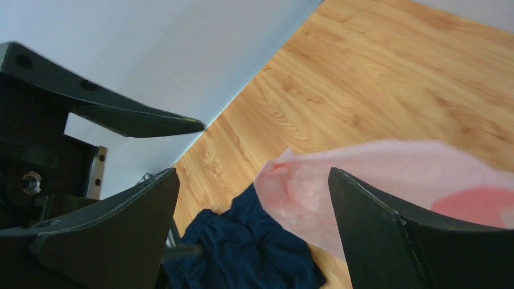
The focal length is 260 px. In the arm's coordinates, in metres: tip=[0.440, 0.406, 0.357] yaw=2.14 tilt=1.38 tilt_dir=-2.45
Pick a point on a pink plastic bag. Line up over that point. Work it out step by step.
Pink plastic bag: at (420, 171)
Where the gripper would land: (366, 236)
Gap right in the image ~ 0.095 m
Gap up in the image ~ 0.086 m
Image right, in the arm's axes = (cos(yaw), sin(yaw)) = (cos(2.14), sin(2.14)) = (-0.539, 0.842)
Image up, in the arm's axes = (-sin(yaw), cos(yaw)) = (-0.842, -0.539)
Move = gap right * image right + gap up * image up = 0.095 * (-0.539, 0.842) + 0.086 * (-0.842, -0.539) = (-0.124, 0.034) m
Target = tip + move = (0.440, 0.406) + (-0.124, 0.034) = (0.316, 0.440) m
Distance to move = sqrt((-0.124)**2 + 0.034**2) = 0.129 m
Already lined up (within 0.02 m)? 0.129 >= 0.02, so no
